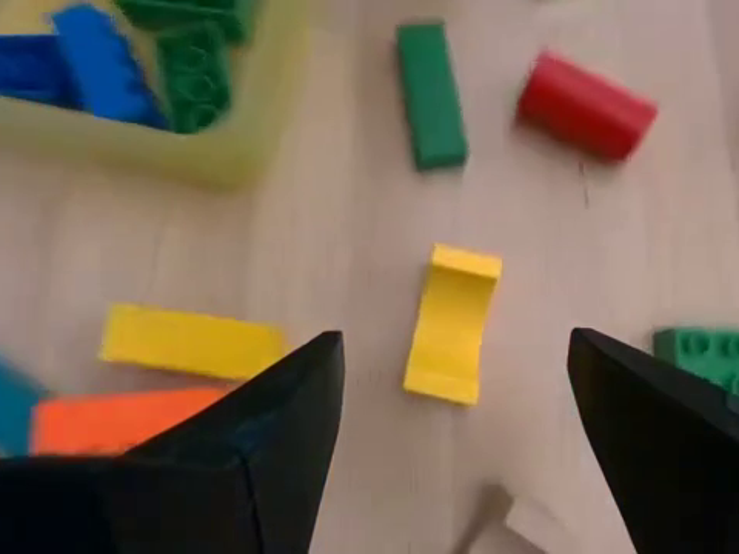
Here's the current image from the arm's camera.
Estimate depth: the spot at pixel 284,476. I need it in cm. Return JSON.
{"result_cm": 7.1}
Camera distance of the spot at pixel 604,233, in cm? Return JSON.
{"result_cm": 23.3}
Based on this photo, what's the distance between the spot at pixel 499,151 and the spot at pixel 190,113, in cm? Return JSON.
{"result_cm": 14.9}
